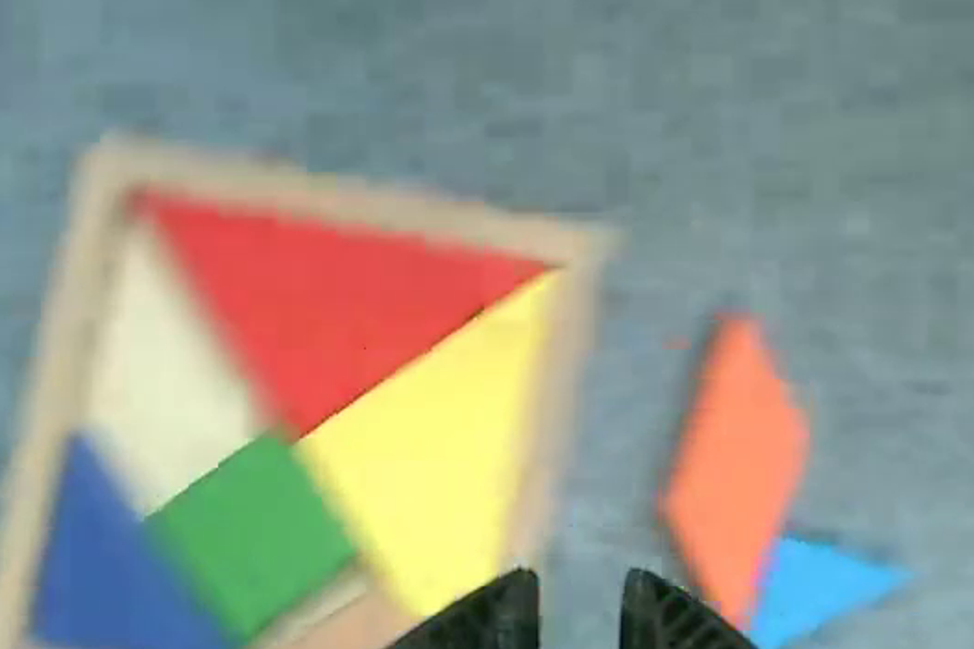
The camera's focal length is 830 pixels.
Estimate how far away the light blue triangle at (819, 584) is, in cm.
19.6
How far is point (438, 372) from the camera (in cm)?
19.2
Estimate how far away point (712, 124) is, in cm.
20.5
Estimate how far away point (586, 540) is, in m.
0.203
